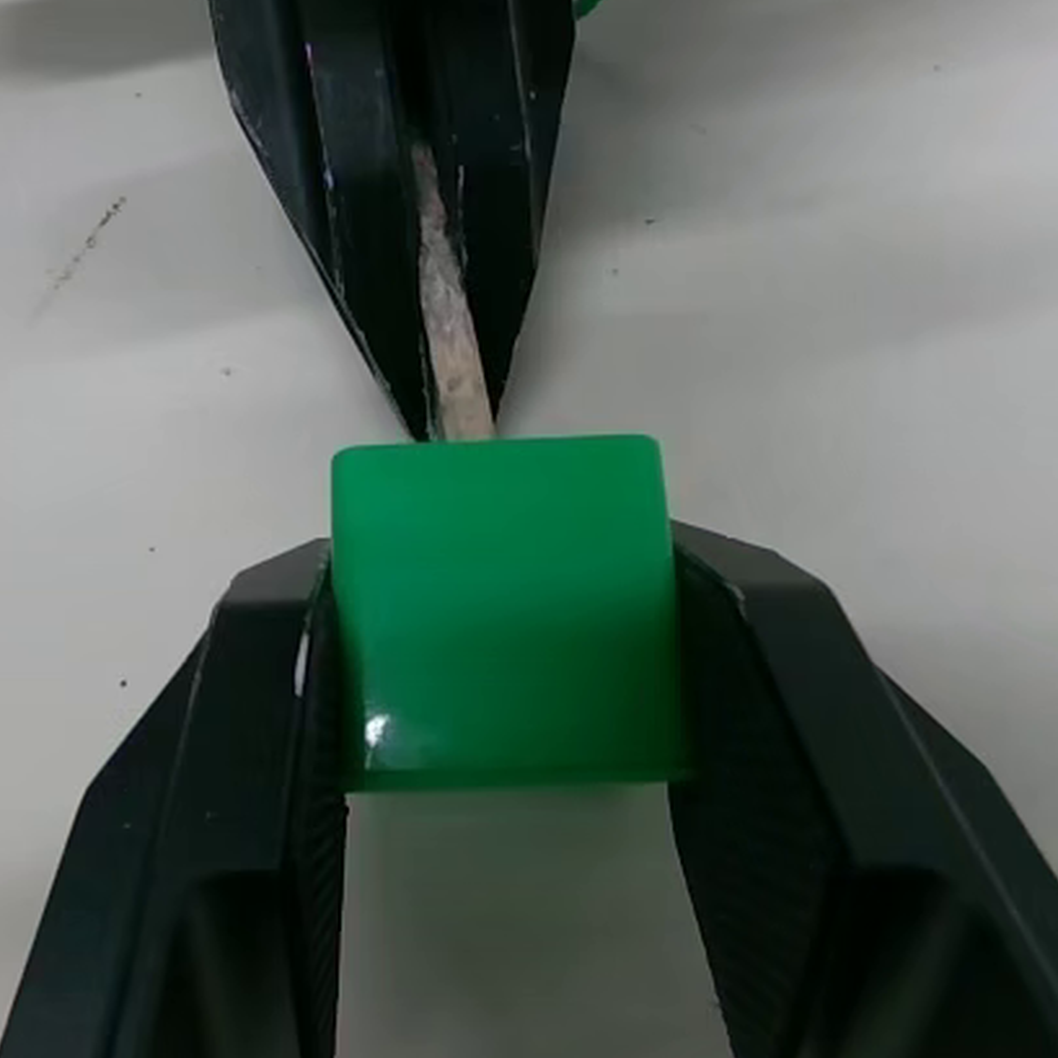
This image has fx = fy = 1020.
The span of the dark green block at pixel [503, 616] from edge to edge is 0.026 metres.
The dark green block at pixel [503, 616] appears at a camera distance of 0.081 metres.
